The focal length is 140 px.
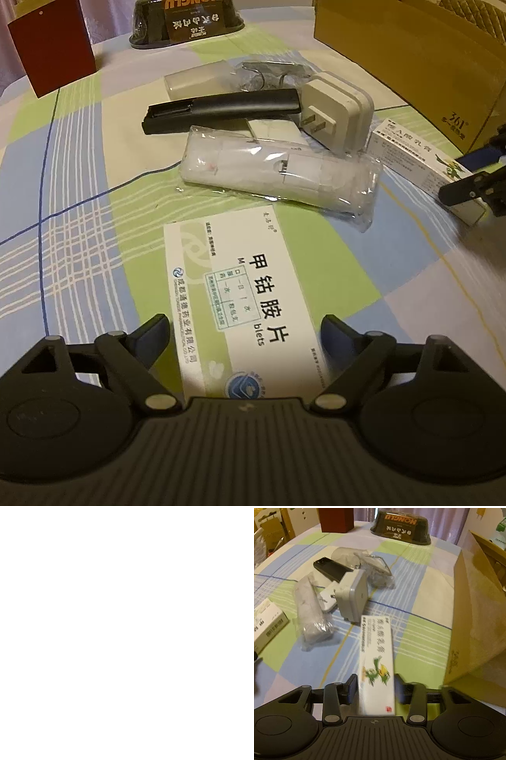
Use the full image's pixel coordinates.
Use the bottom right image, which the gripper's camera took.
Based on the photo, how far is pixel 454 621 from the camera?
0.22 metres

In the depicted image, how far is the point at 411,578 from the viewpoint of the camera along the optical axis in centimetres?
28.3

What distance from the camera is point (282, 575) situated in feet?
0.91

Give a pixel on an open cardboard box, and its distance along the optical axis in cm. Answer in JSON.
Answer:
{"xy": [487, 624], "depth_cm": 11.0}

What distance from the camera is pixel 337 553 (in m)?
0.28

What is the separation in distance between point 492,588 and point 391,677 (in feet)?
0.45

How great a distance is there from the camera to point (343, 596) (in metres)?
0.17

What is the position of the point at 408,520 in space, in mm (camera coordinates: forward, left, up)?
(334, -89, 343)

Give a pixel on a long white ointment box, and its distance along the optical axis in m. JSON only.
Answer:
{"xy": [376, 655], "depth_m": 0.145}

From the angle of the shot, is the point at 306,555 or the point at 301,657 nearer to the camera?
the point at 301,657

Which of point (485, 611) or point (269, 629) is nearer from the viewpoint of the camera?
point (485, 611)

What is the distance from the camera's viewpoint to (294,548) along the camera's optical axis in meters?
0.35

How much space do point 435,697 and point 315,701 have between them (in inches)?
3.14

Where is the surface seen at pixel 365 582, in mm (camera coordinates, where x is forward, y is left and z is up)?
(201, 20, 76)

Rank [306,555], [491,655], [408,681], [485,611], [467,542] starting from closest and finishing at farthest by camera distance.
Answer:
1. [491,655]
2. [485,611]
3. [408,681]
4. [467,542]
5. [306,555]

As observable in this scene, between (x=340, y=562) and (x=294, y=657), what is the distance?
0.21m

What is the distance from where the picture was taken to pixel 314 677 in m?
0.17

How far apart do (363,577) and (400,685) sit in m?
0.15

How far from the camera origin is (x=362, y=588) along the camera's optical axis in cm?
19.3
